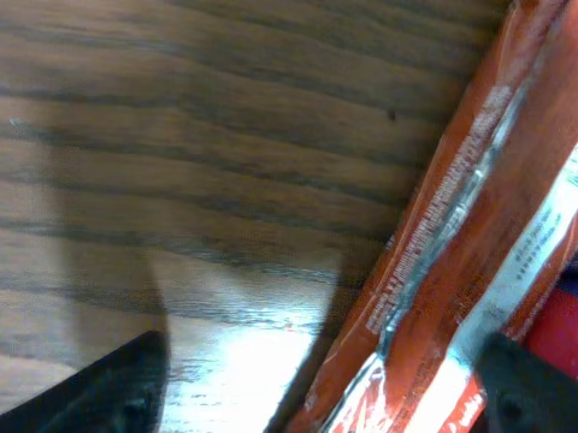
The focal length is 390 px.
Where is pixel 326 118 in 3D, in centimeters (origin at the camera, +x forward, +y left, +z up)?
(9.2, -0.9, 2.3)

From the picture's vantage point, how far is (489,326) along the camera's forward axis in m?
0.09

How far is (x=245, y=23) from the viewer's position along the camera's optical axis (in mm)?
86

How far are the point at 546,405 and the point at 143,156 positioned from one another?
94mm

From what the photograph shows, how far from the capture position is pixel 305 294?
0.10m

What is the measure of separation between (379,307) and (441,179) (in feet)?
0.11

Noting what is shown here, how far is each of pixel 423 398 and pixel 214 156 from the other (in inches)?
2.94

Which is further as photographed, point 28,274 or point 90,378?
point 28,274

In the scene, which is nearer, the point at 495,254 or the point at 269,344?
the point at 495,254

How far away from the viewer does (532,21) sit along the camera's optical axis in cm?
7.6

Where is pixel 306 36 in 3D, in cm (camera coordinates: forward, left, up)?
(8.8, -0.4, 4.1)

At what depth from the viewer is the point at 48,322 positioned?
0.10 metres

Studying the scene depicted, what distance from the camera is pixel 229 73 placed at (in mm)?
89

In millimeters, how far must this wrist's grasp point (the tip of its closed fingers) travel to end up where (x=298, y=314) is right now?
12

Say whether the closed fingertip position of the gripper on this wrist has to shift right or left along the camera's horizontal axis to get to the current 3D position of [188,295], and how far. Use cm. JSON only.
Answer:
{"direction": "left", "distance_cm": 3.2}

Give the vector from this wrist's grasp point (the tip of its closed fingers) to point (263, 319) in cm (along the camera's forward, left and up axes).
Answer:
(0.8, 1.4, 0.7)

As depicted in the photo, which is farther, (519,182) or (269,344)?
(269,344)

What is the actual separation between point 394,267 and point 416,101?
40mm

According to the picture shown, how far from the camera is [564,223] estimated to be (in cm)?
8.0

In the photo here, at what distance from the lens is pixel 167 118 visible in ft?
0.29

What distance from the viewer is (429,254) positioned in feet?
0.28

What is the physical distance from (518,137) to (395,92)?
0.097 ft

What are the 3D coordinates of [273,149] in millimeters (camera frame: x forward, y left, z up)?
(93, 3, 16)

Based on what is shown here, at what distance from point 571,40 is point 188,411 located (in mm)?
125
